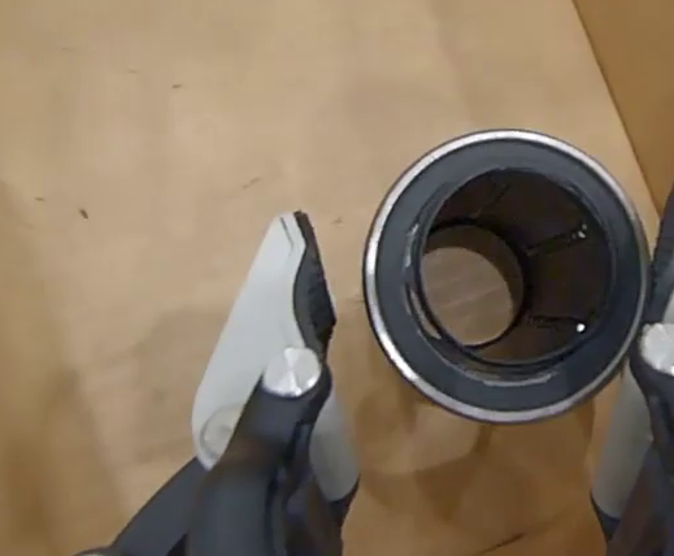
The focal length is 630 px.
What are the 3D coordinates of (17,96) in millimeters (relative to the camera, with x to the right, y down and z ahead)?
(-86, -50, 188)

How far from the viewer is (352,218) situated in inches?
7.04

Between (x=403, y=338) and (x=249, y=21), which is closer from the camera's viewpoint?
(x=403, y=338)

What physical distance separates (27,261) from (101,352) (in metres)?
0.03

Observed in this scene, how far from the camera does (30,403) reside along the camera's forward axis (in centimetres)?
18.4

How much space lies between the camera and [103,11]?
187mm

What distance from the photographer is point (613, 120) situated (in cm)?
17.2

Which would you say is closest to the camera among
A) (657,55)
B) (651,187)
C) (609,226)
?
(609,226)

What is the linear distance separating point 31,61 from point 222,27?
51 millimetres

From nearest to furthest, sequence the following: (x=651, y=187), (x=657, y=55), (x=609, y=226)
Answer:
1. (x=609, y=226)
2. (x=657, y=55)
3. (x=651, y=187)

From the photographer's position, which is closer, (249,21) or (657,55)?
(657,55)

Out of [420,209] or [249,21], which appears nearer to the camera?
[420,209]

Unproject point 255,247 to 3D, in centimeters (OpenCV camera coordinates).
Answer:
(-2.3, -0.9, 18.1)

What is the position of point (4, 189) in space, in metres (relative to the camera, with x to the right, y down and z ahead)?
(-0.087, -0.024, 0.187)

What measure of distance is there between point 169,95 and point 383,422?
4.24 inches

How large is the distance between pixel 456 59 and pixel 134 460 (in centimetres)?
13.9

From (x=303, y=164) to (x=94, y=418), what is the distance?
0.277ft

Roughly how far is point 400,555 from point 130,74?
150mm

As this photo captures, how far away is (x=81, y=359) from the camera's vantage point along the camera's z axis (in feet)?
0.60

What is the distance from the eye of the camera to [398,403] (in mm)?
176

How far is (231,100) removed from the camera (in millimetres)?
183

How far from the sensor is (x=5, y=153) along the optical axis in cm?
18.8

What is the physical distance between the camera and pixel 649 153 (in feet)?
0.54
